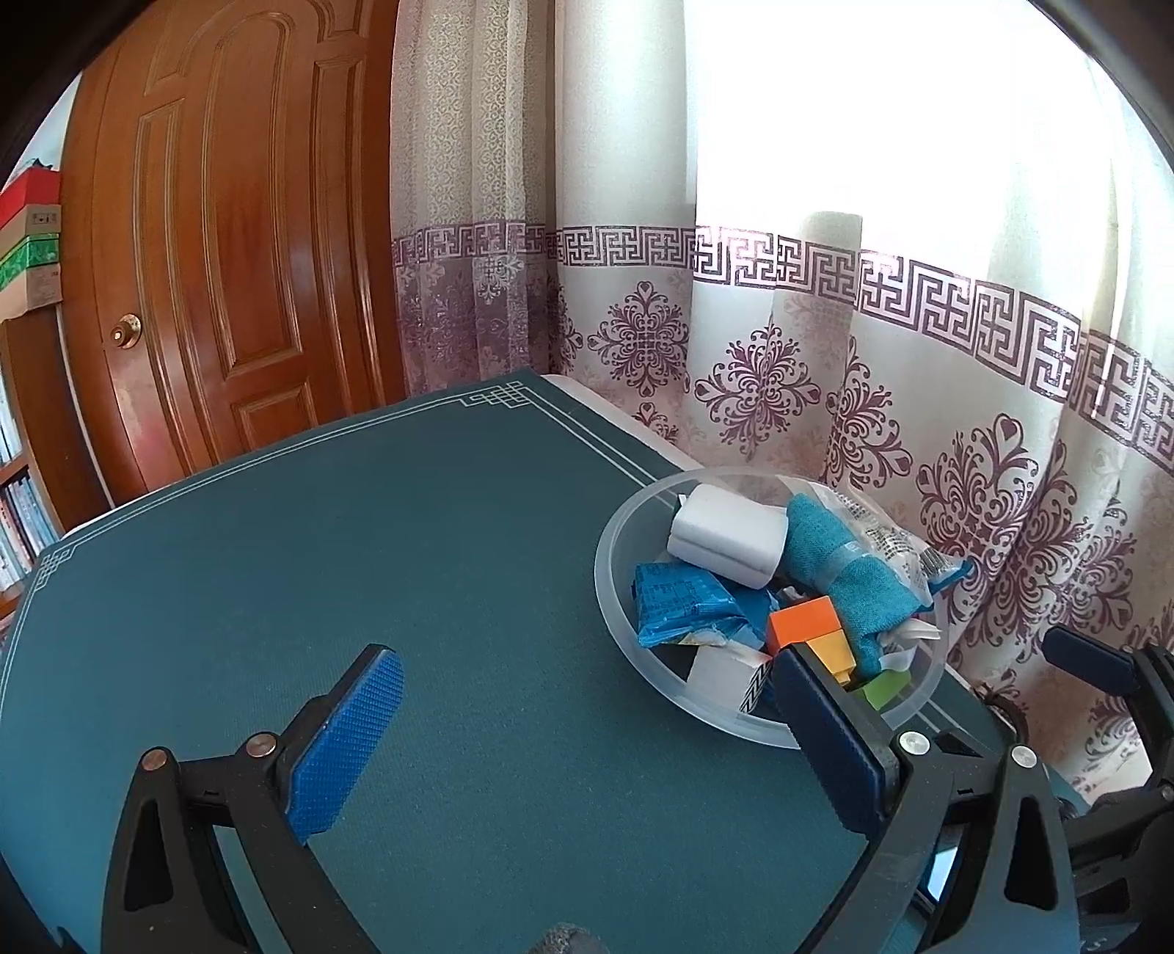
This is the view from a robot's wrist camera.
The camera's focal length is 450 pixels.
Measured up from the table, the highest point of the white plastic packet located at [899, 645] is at 74 millimetres.
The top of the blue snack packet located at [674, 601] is 64 millimetres above the table.
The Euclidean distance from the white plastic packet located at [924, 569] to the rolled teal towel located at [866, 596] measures 69 millimetres.
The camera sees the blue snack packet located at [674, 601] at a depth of 200 millimetres.
